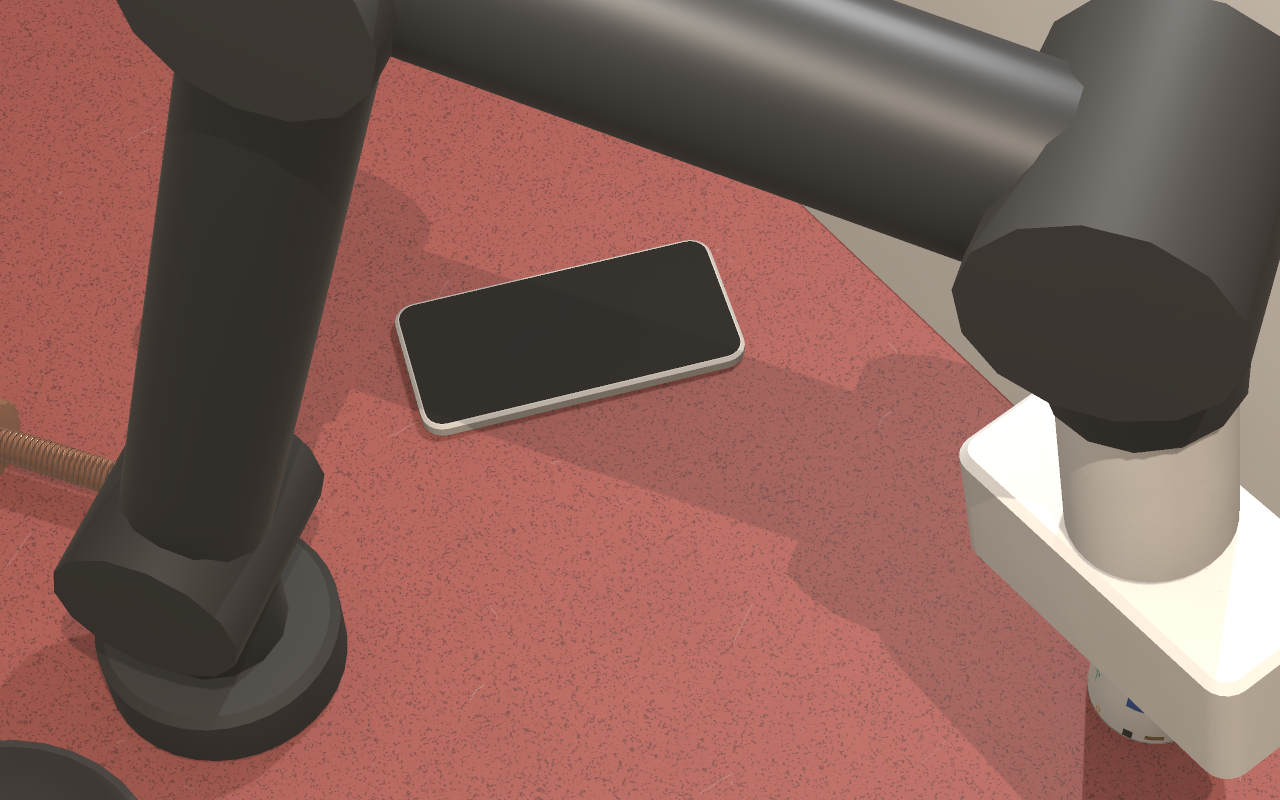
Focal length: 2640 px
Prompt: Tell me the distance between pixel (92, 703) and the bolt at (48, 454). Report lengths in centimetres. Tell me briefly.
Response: ~11.8 centimeters

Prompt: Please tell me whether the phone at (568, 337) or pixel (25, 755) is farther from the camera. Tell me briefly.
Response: The phone at (568, 337), I'd say.

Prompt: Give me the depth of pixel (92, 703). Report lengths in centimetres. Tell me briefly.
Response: Roughly 112.9 centimeters.

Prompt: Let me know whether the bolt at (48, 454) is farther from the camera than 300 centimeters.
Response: No

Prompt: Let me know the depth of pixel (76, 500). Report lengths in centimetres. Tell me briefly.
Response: Somewhere near 118.9 centimeters.

